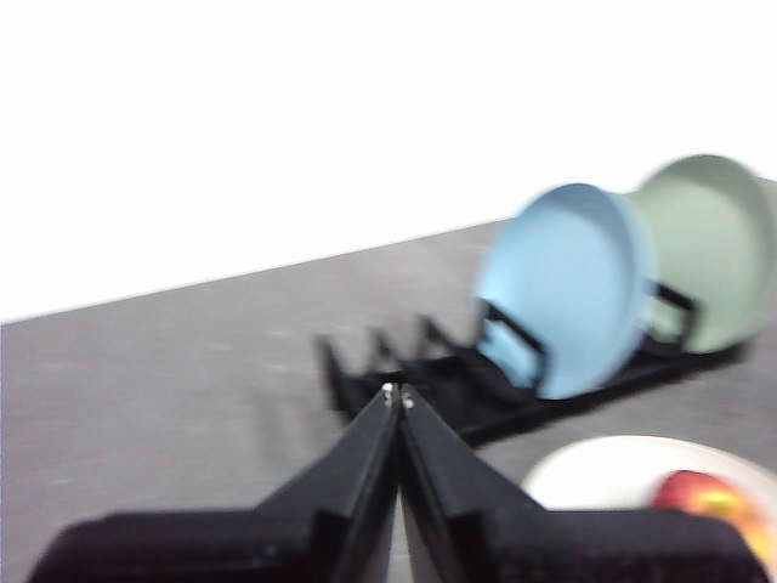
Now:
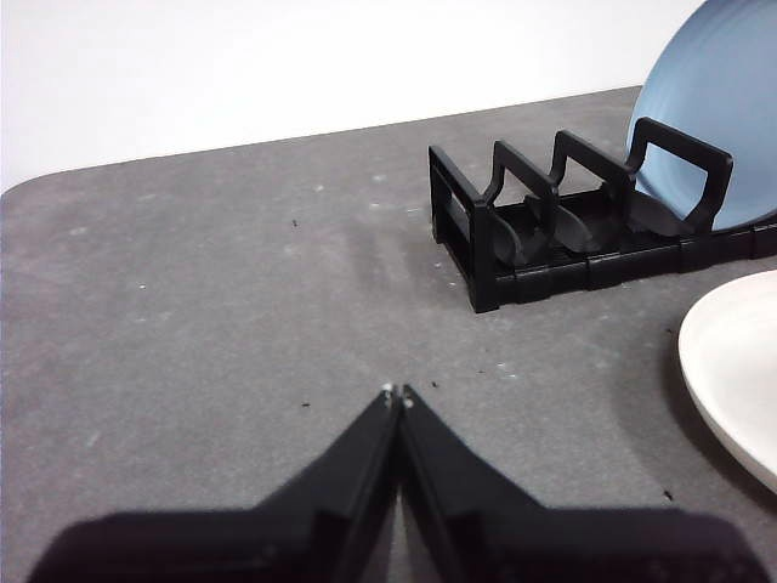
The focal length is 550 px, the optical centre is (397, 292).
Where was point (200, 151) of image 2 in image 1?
[99, 303]
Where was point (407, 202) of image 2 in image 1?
[302, 362]
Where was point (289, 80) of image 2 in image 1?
[186, 235]
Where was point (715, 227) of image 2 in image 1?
[544, 394]
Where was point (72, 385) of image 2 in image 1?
out of view
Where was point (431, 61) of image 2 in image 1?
[317, 210]
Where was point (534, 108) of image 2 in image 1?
[410, 245]
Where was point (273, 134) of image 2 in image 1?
[172, 281]
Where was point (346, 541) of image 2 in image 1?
on the gripper
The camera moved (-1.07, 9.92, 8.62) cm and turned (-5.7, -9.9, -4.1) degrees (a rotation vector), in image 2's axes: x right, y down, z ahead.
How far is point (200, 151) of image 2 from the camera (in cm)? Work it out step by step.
Same point in image 1: (99, 303)
Lens distortion: small
Without the rotation = (99, 303) rotated by (5.7, 9.9, 4.1) degrees = (213, 233)
Parallax in y = 233 - 151 = 82 px
Pixels from centre = 233 - 292 = -59 px
Depth = (focal length * move down - pixels from centre * move ahead) / parallax = (550 * 9.92 - (-59) * 8.62) / 82 = (5456 - (-508.58)) / 82 = 5964.58 / 82 = 72.7 cm
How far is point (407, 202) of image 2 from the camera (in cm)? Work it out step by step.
Same point in image 1: (302, 362)
Lens distortion: small
Without the rotation = (302, 362) rotated by (5.7, 9.9, 4.1) degrees = (396, 303)
Parallax in y = 303 - 202 = 101 px
Pixels from centre = 303 - 292 = 11 px
Depth = (focal length * move down - pixels from centre * move ahead) / parallax = (550 * 9.92 - 11 * 8.62) / 101 = (5456 - 94.82) / 101 = 5361.18 / 101 = 53.1 cm
